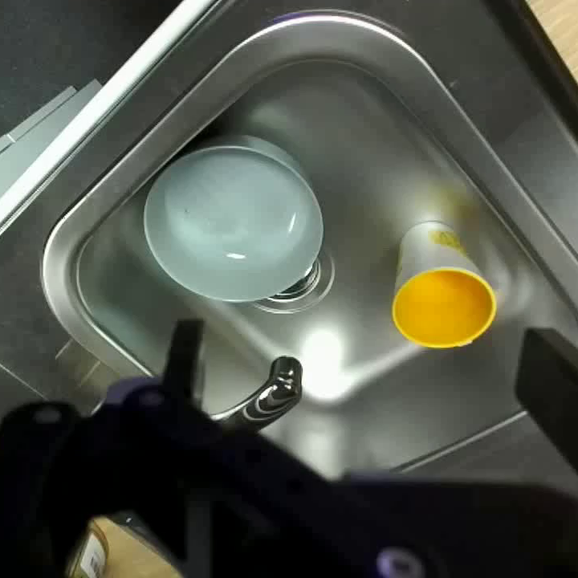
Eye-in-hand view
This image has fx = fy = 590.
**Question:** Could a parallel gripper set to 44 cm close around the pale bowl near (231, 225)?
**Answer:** Yes.

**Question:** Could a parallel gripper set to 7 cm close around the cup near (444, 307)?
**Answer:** No.

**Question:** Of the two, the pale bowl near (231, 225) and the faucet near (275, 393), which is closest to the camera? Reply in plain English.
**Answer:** Measured from the camera, the closer of the pale bowl near (231, 225) and the faucet near (275, 393) is the faucet.

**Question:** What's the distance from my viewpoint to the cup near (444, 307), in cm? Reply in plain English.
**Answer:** The z-distance from the camera to the cup near (444, 307) is 60.7 cm.

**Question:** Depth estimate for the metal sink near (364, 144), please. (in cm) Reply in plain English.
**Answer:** The metal sink near (364, 144) appears at a camera distance of 57.7 cm.

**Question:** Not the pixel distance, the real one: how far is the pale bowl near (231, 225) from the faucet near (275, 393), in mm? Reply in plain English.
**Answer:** Measured in 3D, the distance from the pale bowl near (231, 225) to the faucet near (275, 393) is 279 mm.

